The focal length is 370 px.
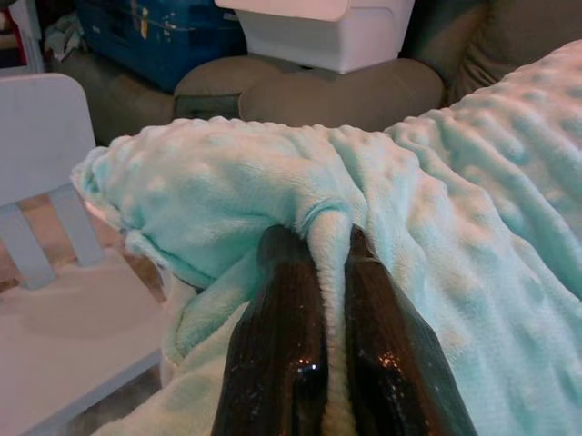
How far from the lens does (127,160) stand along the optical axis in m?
0.152

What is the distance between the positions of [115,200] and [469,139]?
16.0 cm

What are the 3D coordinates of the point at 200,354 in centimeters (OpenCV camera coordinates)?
(-2.6, 3.8, 10.2)

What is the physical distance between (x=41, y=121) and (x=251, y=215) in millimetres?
690

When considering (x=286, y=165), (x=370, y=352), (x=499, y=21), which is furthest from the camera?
(x=499, y=21)

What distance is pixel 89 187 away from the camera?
0.548 ft

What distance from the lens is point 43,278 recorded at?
2.395ft

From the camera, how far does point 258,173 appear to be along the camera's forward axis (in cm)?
10.3

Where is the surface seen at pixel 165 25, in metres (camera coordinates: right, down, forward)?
(-0.311, -0.464, 0.885)

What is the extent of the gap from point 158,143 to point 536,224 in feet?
0.492

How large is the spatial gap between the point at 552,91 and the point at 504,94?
21mm

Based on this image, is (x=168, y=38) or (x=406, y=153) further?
(x=168, y=38)

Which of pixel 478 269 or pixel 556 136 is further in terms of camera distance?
pixel 556 136

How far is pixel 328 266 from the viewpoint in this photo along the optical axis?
7.6cm

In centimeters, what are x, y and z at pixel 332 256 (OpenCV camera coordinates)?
(0.8, 0.8, 7.8)

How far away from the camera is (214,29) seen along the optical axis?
0.924m

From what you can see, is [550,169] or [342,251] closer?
[342,251]

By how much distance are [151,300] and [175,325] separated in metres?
0.666

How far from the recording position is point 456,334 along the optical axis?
10.1 cm

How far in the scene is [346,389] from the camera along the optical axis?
2.60 inches

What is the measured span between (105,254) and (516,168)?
82.9 centimetres

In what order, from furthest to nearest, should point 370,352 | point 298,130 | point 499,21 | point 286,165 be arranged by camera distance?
point 499,21 → point 298,130 → point 286,165 → point 370,352

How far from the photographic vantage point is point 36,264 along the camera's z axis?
71.1 centimetres
